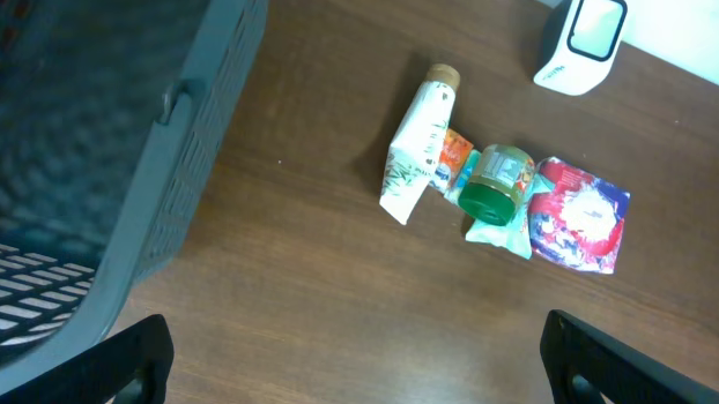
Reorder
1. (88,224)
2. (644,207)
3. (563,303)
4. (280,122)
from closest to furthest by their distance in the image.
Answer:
(88,224), (280,122), (563,303), (644,207)

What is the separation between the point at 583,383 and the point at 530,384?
50.9cm

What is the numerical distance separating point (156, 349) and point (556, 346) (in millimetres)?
95

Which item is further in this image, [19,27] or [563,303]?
[563,303]

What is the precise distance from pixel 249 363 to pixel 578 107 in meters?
0.594

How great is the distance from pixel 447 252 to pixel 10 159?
507mm

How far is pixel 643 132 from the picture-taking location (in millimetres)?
600

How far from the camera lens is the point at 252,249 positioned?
45.1 cm

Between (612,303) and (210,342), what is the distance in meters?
0.555

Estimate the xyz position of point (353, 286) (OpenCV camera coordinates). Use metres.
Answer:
(-0.008, 0.106, 0.471)

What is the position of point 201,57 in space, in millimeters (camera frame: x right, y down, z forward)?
(-86, -79, 203)

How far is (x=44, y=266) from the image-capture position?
349 mm

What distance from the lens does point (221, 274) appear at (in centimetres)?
44.1

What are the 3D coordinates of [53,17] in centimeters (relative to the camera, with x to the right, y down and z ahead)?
(-34.0, -20.5, 41.4)

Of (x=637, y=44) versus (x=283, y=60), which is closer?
(x=283, y=60)

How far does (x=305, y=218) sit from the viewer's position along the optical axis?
470mm

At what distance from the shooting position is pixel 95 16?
0.424 metres

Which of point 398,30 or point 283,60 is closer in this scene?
point 283,60

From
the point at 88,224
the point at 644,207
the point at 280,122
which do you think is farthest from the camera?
the point at 644,207

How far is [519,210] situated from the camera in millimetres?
473

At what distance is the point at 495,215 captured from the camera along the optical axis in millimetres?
444

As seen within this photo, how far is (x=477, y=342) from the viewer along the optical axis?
1.628 ft

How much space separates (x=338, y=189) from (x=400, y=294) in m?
0.157
